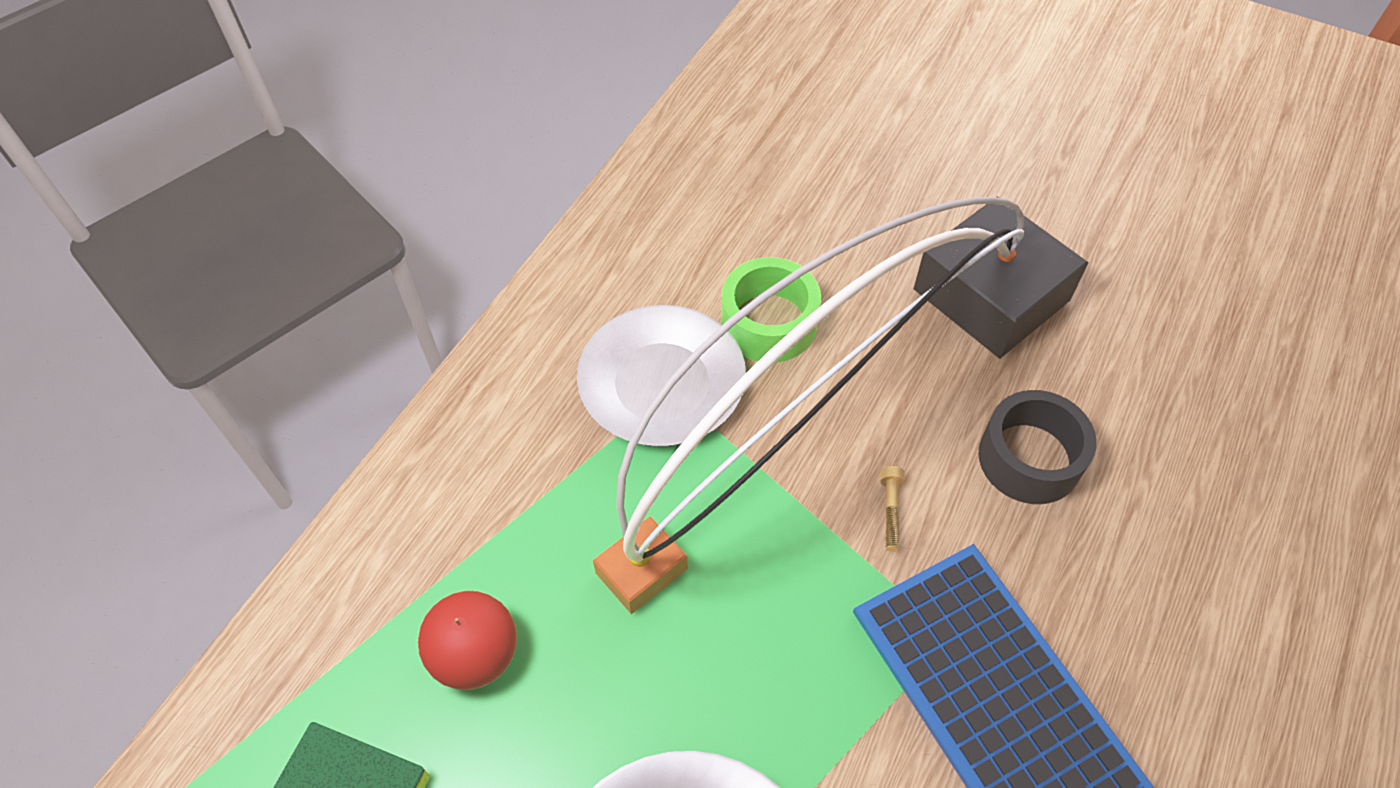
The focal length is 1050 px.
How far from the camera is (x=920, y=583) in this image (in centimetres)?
92.9

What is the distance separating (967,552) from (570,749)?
39.0cm

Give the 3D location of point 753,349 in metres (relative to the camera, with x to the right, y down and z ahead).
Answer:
(0.054, -0.045, 1.064)

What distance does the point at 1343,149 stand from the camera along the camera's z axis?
1.241m

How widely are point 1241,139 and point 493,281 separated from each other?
5.074 feet

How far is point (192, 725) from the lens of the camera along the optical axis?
882 mm

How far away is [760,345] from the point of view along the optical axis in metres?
1.055

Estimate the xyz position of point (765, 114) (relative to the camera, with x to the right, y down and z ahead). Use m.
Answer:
(0.080, -0.341, 1.276)

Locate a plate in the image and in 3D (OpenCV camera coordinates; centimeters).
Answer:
[645, 365], at (-5.6, -2.9, 107.1)

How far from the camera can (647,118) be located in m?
1.272

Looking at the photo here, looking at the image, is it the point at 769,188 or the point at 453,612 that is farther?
the point at 769,188

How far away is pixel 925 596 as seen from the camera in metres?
0.922

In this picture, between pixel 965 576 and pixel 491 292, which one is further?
pixel 491 292

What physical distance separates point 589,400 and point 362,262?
35.31 inches

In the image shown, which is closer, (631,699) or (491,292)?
(631,699)

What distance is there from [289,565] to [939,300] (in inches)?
27.29

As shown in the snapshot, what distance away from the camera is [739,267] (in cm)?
108.5

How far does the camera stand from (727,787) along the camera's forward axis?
2.757 feet
